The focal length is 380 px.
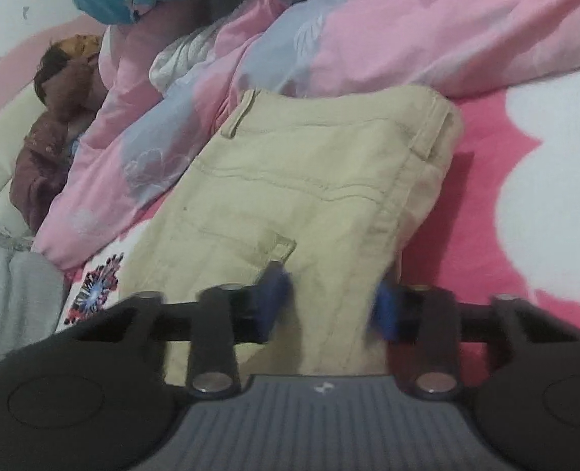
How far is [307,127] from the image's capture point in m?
0.202

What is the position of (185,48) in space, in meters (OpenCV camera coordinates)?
(-0.184, -0.312, 0.578)

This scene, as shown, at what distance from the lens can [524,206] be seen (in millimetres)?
159

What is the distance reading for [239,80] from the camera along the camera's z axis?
1.441 ft

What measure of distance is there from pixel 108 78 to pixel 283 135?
2.432 ft

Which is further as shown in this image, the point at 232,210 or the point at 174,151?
the point at 174,151

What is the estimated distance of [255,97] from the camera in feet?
0.863

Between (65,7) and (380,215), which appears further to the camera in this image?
(65,7)

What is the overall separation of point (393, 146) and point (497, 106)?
11.3 centimetres

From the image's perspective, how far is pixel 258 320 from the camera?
0.321ft

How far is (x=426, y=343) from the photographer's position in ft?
0.235

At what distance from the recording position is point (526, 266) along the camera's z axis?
0.463ft

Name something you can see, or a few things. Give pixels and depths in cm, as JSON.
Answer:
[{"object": "trousers", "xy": [307, 184], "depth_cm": 17.1}]

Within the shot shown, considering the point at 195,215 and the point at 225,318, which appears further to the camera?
the point at 195,215

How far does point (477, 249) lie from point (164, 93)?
23.83 inches

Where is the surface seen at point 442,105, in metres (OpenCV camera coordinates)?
(0.070, -0.060, 0.159)

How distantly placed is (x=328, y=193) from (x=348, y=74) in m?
0.191

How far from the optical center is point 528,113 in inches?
7.38
